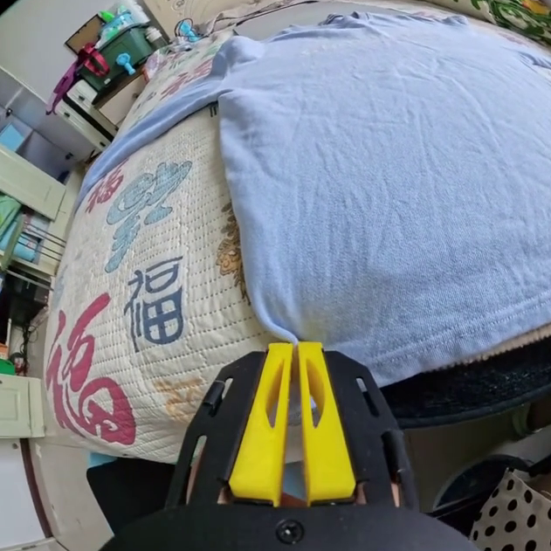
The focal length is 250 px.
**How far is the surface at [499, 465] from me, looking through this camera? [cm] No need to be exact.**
About 29 centimeters.

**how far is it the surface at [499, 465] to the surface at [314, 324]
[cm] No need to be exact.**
Around 63 centimeters, point to point.

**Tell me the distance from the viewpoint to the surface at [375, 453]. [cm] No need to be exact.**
Around 6 centimeters.

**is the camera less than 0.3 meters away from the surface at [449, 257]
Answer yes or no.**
Yes

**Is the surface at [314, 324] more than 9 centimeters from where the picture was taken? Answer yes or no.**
Yes

